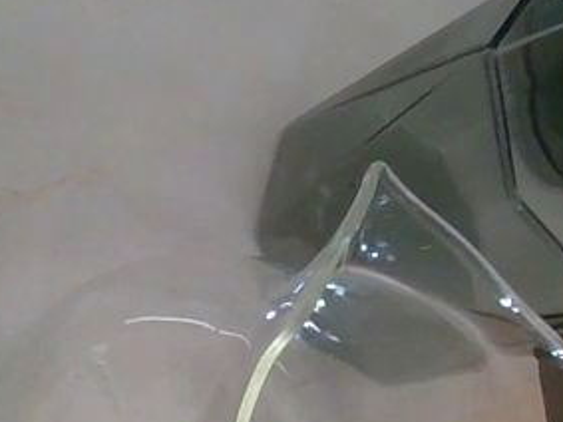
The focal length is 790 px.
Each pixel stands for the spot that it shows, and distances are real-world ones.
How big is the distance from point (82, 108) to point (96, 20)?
0.091 ft

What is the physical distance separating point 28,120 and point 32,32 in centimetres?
2.6

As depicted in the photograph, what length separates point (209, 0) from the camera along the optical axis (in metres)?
0.25

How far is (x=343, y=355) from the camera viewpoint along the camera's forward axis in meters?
0.23

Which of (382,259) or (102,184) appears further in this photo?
(102,184)

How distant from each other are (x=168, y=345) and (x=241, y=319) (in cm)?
2.5

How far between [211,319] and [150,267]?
2.3 cm

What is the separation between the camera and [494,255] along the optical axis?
163 millimetres

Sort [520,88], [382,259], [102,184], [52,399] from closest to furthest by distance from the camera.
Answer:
1. [382,259]
2. [52,399]
3. [102,184]
4. [520,88]

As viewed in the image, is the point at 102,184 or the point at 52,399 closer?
the point at 52,399

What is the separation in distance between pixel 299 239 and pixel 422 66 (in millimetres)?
56

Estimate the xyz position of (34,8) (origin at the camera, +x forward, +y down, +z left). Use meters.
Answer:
(0.222, -0.056, 0.069)

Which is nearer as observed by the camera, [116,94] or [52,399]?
[52,399]

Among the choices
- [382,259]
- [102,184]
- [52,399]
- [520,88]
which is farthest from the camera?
[520,88]

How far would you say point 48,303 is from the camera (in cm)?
20.0

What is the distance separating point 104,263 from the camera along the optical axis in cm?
21.1

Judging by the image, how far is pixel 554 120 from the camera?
0.30 m

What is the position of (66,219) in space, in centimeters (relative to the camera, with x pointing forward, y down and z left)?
(20.9, 0.3, 5.8)

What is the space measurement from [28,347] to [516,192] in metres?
0.12

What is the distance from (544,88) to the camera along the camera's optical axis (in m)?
0.31

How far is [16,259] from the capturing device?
19.9 cm

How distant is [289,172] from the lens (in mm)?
228

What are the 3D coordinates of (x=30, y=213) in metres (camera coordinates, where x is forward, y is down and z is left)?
(0.205, 0.001, 0.066)
